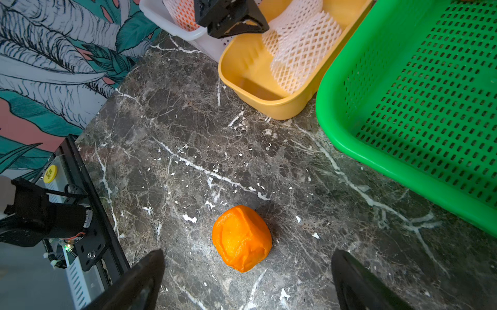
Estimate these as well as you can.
Which way does the round orange fruit seen at (242,241) have to go in the picture to reach the green basket seen at (406,110)? Up or down? Answer in JSON.
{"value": "up"}

which direction does the green basket seen at (406,110) need to be dragged to reach the round orange fruit seen at (242,241), right or left? Answer in JSON.
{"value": "left"}

Which way in the image, up or down, should the robot move the round orange fruit seen at (242,241) to put it at the white basket seen at (211,45)? Answer in JSON.
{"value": "up"}

To get to the white basket seen at (211,45), which way along the depth axis does the round orange fruit seen at (242,241) move, closer to the camera or farther from it? Answer in JSON.
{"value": "farther"}

To get the green basket seen at (406,110) over to the white basket seen at (211,45), would it have to go right or left in the image? Answer in JSON.
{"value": "left"}

